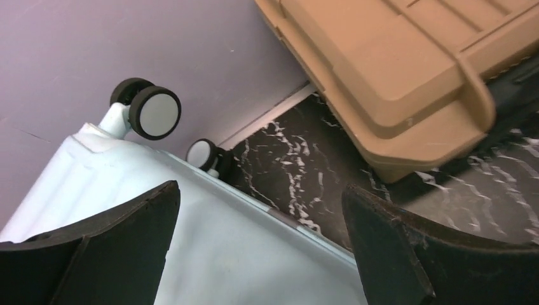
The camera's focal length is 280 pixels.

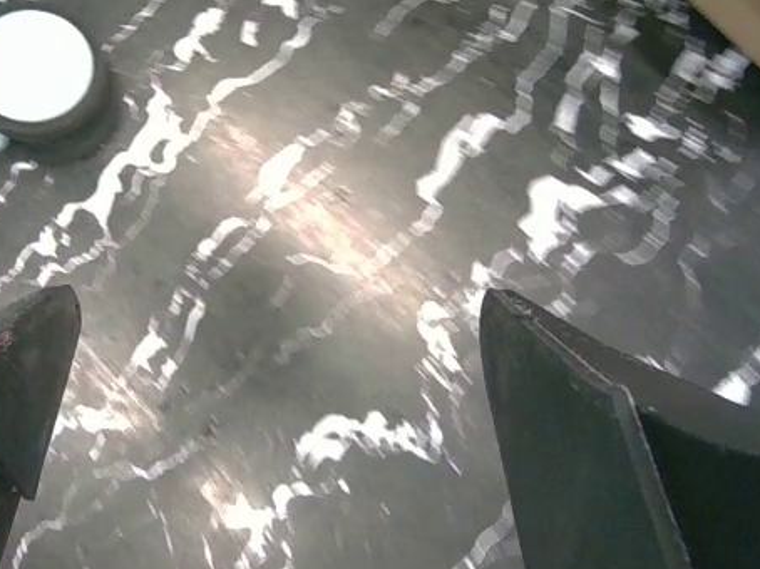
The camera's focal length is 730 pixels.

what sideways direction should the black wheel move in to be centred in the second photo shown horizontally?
Right.
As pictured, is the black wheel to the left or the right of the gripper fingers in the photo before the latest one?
Left.
